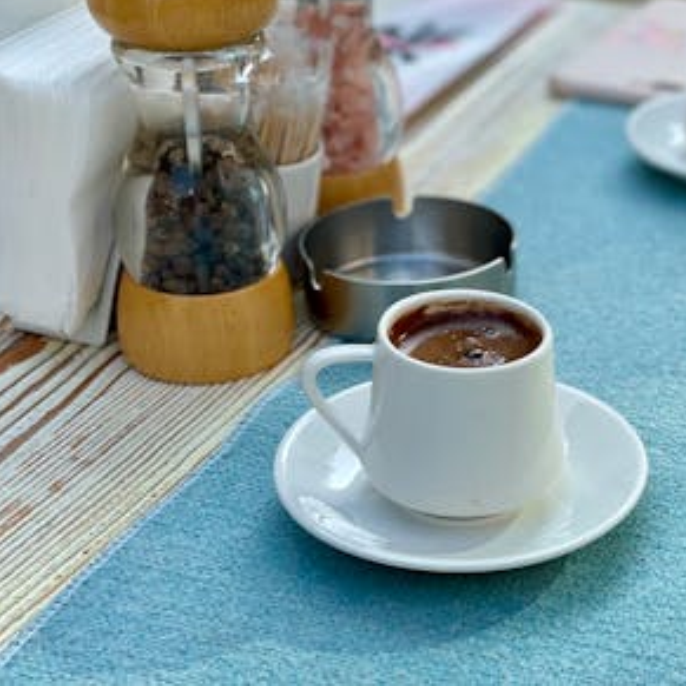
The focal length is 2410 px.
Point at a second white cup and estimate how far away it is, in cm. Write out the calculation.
Location: (453, 404)
Opposite edges: (378, 333), (548, 489)
Apparent size = sqrt((548 - 378)^2 + (489 - 333)^2) = 231 px
Actual size ≈ 7.2 cm
Depth = focal length * actual size / apparent size = 2410 * 7.2 / 231 = 75.1 cm
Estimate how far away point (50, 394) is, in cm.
84.7
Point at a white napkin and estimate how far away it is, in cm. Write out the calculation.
Location: (55, 173)
Opposite edges: (53, 333), (55, 15)
Apparent size = sqrt((55 - 53)^2 + (333 - 15)^2) = 318 px
Actual size ≈ 11.2 cm
Depth = focal length * actual size / apparent size = 2410 * 11.2 / 318 = 84.9 cm
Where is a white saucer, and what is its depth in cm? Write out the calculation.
Location: (463, 543)
Opposite edges: (279, 496), (642, 486)
Apparent size = sqrt((642 - 279)^2 + (496 - 486)^2) = 363 px
Actual size ≈ 11.6 cm
Depth = focal length * actual size / apparent size = 2410 * 11.6 / 363 = 77.0 cm
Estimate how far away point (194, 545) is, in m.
0.762
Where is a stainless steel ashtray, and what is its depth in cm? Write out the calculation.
Location: (399, 258)
Opposite edges: (302, 279), (512, 234)
Apparent size = sqrt((512 - 302)^2 + (279 - 234)^2) = 215 px
Actual size ≈ 8.2 cm
Depth = focal length * actual size / apparent size = 2410 * 8.2 / 215 = 91.9 cm
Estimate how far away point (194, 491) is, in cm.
78.9
